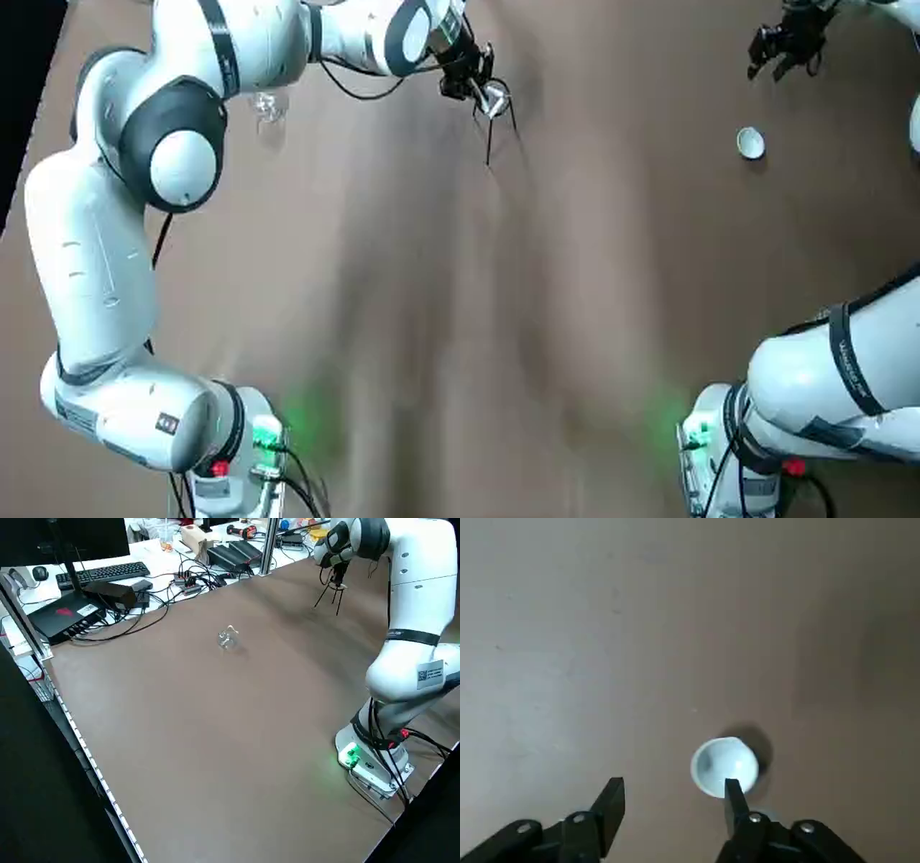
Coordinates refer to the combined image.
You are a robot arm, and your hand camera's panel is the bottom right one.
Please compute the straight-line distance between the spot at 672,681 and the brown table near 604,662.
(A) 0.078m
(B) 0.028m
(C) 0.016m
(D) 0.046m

(A) 0.078m

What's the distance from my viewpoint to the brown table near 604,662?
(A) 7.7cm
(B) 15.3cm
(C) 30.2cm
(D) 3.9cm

(C) 30.2cm

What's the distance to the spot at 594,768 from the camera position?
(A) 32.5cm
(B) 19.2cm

(A) 32.5cm

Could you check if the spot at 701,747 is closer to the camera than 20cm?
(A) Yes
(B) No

(B) No

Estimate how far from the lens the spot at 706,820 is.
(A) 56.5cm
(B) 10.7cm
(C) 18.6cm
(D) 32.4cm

(D) 32.4cm

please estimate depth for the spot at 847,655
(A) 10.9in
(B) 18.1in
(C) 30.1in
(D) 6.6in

(A) 10.9in

